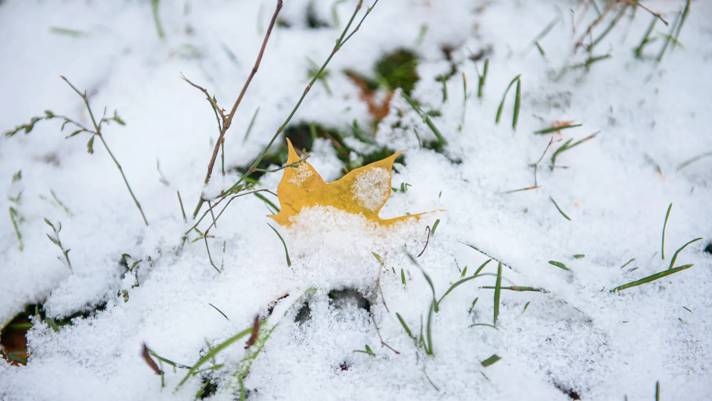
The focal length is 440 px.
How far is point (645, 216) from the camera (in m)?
0.28
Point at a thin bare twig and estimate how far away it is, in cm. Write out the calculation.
Position in the image: (105, 145)
Endpoints: (62, 75), (147, 224)
Size in pixels = √((147 − 62)² + (224 − 75)²) = 172 px
True size ≈ 9.5 cm
Depth = focal length × true size / size in pixels = 440 × 9.5 / 172 = 24.3 cm
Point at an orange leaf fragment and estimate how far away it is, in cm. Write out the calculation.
Position in the image: (338, 192)
Endpoints: (277, 189), (426, 213)
Size in pixels = √((426 − 277)² + (213 − 189)²) = 151 px
True size ≈ 8.6 cm
Depth = focal length × true size / size in pixels = 440 × 8.6 / 151 = 25.1 cm
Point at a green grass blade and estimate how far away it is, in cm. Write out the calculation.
Position in the image: (651, 277)
Endpoints: (610, 291), (692, 264)
Size in pixels = √((692 − 610)² + (291 − 264)²) = 86 px
True size ≈ 4.9 cm
Depth = focal length × true size / size in pixels = 440 × 4.9 / 86 = 25.1 cm
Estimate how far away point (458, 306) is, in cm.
25.0
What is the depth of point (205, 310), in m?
0.25
